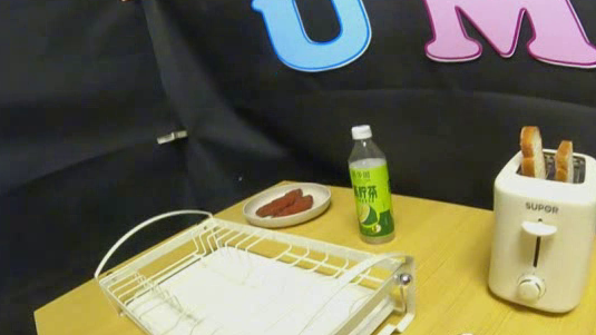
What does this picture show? A white wire rack, a plate of reddish-brown food-like items, a bottle with a green label and a white toaster holding bread sit on a wooden table in front of a black cloth backdrop.
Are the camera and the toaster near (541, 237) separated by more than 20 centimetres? Yes.
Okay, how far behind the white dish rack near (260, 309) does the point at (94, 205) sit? Roughly 56.2 centimetres.
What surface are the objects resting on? A light wooden table
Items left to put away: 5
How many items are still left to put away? 5 items
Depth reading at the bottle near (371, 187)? Roughly 54.6 centimetres.
